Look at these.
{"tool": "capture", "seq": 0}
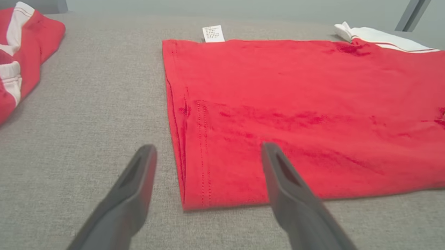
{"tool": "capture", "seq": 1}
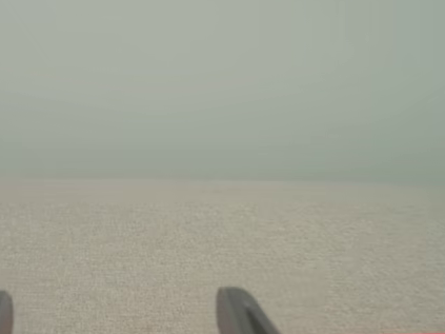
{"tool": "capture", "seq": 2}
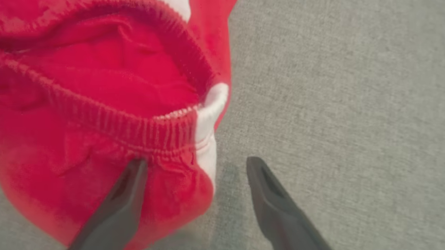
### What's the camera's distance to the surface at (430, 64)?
Somewhere near 16.6cm.

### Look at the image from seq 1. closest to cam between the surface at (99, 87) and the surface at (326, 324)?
the surface at (326, 324)

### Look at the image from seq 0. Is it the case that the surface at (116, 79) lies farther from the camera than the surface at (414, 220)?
Yep.

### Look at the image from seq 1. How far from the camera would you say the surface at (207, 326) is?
It's 30.4cm away.

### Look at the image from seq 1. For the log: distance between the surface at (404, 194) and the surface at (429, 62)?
My estimate is 39.4cm.

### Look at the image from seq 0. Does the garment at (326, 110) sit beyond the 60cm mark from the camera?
Nope.

